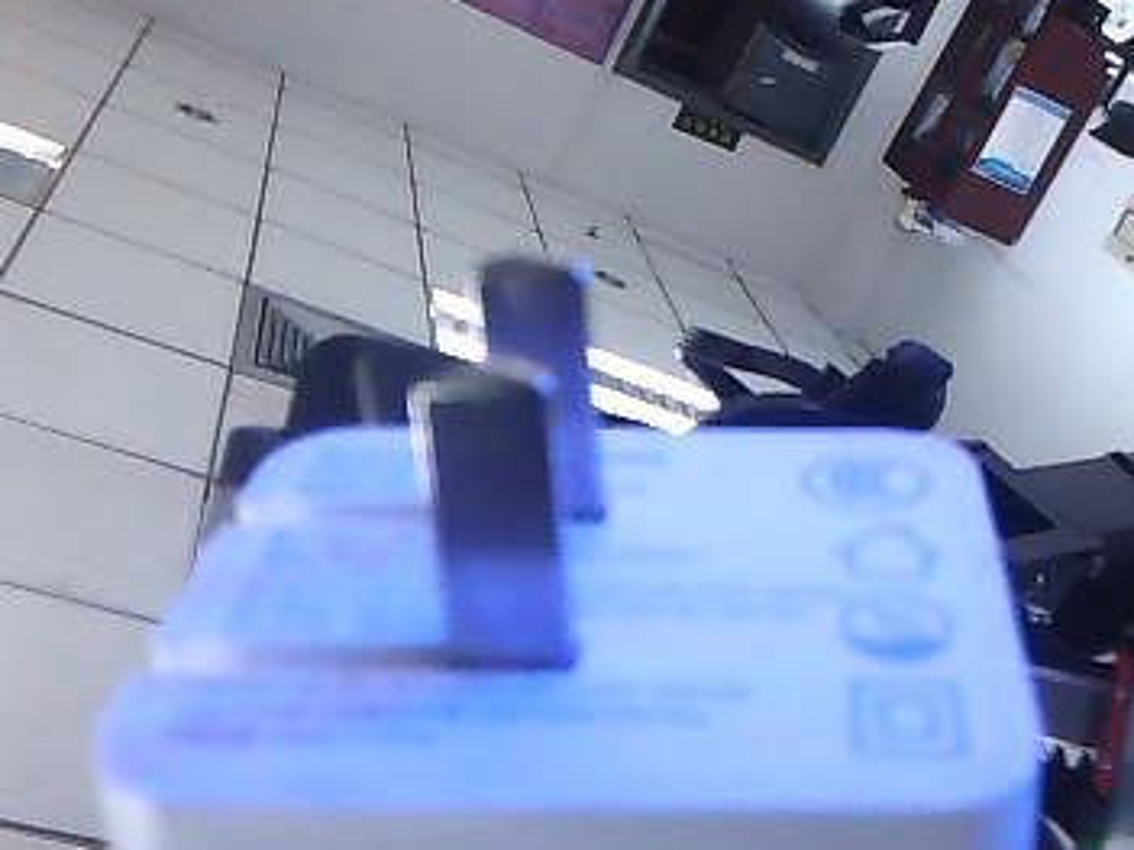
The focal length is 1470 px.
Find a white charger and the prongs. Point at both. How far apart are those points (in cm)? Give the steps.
White charger: pixel (589, 741), depth ~ 7.3 cm
Prongs: pixel (492, 496), depth ~ 7.8 cm
Gap in the image plane ~ 1.3 cm
Depth gap = 7.8 - 7.3 = 0.5 cm
Distance = sqrt(gap in the image plane**2 + depth gap**2) = sqrt(1.3**2 + 0.5**2) = 1.4 cm
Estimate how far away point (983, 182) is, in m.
5.692
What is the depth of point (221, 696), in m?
0.075
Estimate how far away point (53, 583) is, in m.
2.633
